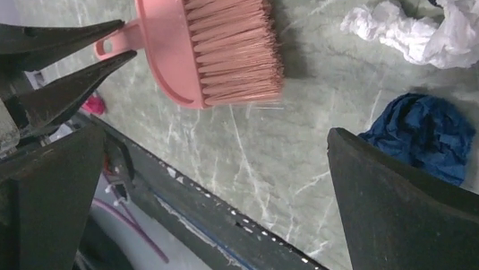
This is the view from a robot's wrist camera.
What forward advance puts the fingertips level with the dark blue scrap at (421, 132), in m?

0.006 m.

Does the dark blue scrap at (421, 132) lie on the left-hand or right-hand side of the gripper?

Right.

